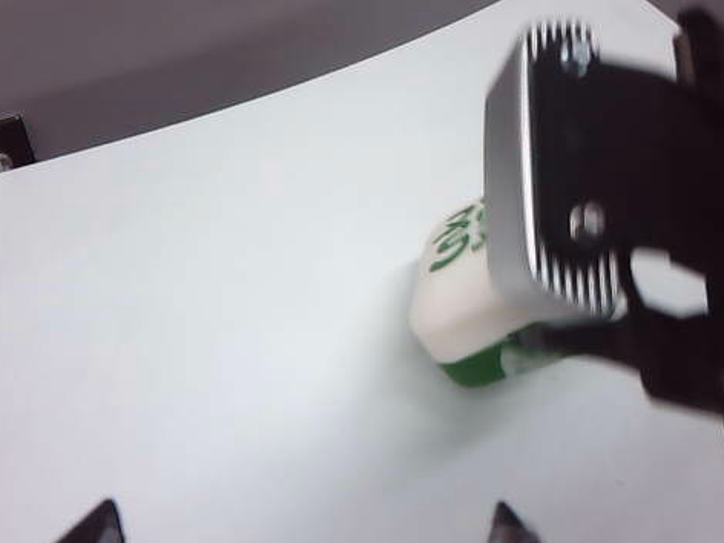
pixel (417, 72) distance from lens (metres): 0.504
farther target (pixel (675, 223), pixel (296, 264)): pixel (296, 264)
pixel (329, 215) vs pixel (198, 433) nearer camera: pixel (198, 433)
